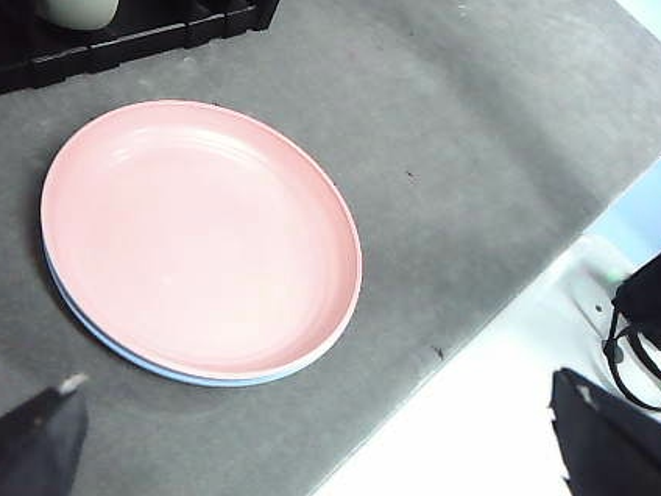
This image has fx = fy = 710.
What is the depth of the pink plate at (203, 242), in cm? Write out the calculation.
True size ~ 20.0 cm
Edges: (43, 201), (361, 280)
Size in pixels = sqrt((361 - 43)**2 + (280 - 201)**2) = 328 px
Distance from the camera = focal length * true size / size in pixels = 710 * 20.0 / 328 = 43.3 cm
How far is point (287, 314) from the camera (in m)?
0.450
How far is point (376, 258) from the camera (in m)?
0.521
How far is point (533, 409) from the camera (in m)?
0.498
